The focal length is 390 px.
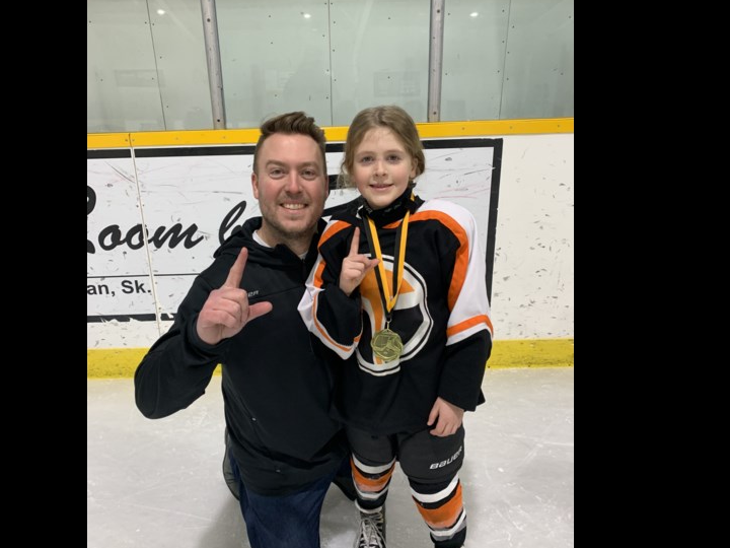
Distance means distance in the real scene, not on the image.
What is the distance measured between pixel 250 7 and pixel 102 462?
225 centimetres

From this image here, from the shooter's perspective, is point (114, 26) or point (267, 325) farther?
point (114, 26)

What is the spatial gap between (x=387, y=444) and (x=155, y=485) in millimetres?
988

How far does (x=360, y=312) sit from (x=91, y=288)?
179 centimetres

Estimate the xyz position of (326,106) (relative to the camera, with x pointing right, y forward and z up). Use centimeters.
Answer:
(-21, 206, 90)

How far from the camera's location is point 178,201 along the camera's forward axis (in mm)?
1857

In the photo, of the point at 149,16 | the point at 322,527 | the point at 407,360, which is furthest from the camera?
the point at 149,16

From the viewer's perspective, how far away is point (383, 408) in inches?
36.5

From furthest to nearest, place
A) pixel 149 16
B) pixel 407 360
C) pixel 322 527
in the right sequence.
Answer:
pixel 149 16
pixel 322 527
pixel 407 360

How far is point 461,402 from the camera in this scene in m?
0.90

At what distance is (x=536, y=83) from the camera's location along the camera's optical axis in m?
2.17

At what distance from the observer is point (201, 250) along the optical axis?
193cm

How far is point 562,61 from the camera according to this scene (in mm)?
2181

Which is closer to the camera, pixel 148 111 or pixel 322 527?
pixel 322 527

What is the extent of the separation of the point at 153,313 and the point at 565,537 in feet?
6.47

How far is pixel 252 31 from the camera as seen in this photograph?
1.97 m

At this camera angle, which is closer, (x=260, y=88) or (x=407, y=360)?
(x=407, y=360)

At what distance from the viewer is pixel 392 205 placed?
0.89 m

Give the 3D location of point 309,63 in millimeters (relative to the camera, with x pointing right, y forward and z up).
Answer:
(-295, 2022, 1124)

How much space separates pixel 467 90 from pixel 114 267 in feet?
6.82

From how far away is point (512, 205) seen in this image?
6.58 feet

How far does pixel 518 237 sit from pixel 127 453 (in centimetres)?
206

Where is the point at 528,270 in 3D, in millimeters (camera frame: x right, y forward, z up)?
(846, 2104, 20)
